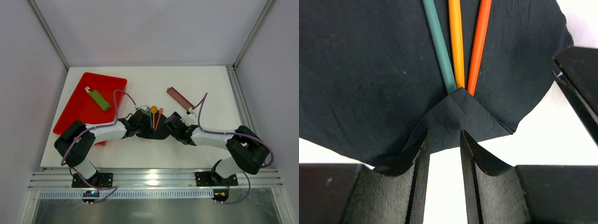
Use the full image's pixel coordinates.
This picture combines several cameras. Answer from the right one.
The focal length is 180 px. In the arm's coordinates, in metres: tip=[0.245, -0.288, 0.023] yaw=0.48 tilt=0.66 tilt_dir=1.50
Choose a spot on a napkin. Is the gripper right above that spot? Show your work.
Napkin: pixel (460, 112)
Where the gripper would land: (441, 131)
Offset right in the image ≈ 0.016 m
Offset up in the image ≈ 0.016 m
Image right, in the arm's axes = (cos(yaw), sin(yaw)) = (cos(0.48), sin(0.48)) = (0.887, 0.462)
Image up, in the arm's axes = (-sin(yaw), cos(yaw)) = (-0.462, 0.887)
Move = offset right · image right + offset up · image up = 0.016 · (0.887, 0.462) + 0.016 · (-0.462, 0.887) = (0.007, 0.022) m
Target = tip + move = (0.245, -0.288) + (0.007, 0.022) = (0.252, -0.266) m
Length of the move = √(0.007² + 0.022²) = 0.023 m
Lined up (within 0.02 m)? 0.023 ≥ 0.02, so no
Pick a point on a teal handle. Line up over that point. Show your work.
Teal handle: pixel (439, 46)
Where the gripper would land: (441, 131)
Offset right in the image ≈ -0.003 m
Offset up in the image ≈ 0.068 m
Image right, in the arm's axes = (cos(yaw), sin(yaw)) = (cos(0.48), sin(0.48)) = (0.887, 0.462)
Image up, in the arm's axes = (-sin(yaw), cos(yaw)) = (-0.462, 0.887)
Move = offset right · image right + offset up · image up = -0.003 · (0.887, 0.462) + 0.068 · (-0.462, 0.887) = (-0.034, 0.059) m
Target = tip + move = (0.245, -0.288) + (-0.034, 0.059) = (0.211, -0.229) m
Length of the move = √((-0.034)² + 0.059²) = 0.068 m
Lined up before moving (within 0.02 m)? 0.068 ≥ 0.02, so no
